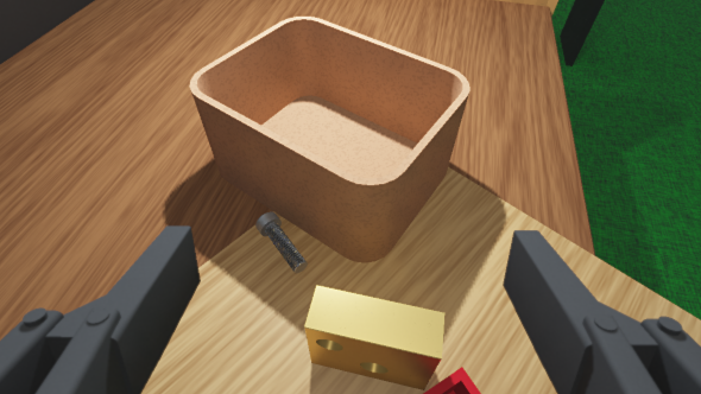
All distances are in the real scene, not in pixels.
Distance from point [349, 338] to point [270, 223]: 17.1 cm
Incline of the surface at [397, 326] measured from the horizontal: 0 degrees
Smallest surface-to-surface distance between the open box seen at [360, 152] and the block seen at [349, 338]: 7.1 cm
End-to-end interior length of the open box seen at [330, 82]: 23.3 cm
